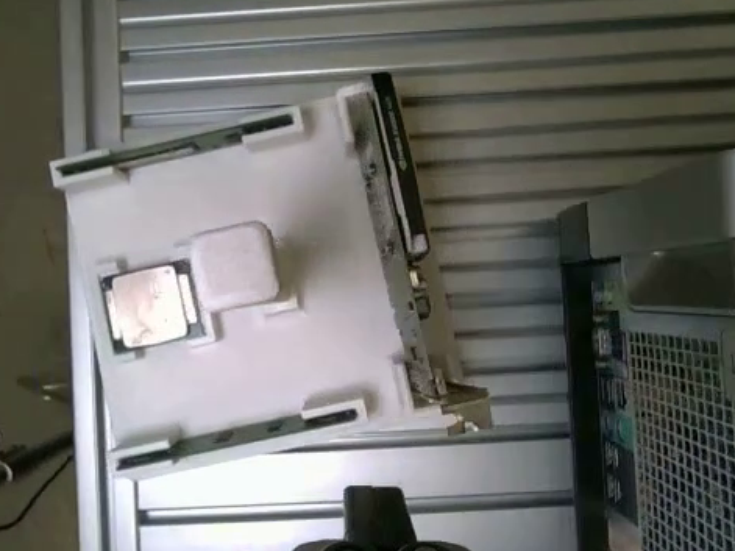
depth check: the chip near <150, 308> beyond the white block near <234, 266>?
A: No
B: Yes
B
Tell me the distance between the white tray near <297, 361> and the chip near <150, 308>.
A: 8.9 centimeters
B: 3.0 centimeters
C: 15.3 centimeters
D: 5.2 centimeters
A
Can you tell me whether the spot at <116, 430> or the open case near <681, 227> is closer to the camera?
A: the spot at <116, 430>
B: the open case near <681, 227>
B
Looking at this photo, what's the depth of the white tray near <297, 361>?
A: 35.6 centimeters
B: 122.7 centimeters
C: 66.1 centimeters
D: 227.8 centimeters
A
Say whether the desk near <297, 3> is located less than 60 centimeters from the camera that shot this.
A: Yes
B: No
A
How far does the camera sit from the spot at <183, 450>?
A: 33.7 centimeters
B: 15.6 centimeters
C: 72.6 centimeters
A
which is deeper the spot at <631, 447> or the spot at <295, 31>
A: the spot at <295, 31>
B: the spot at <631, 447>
A
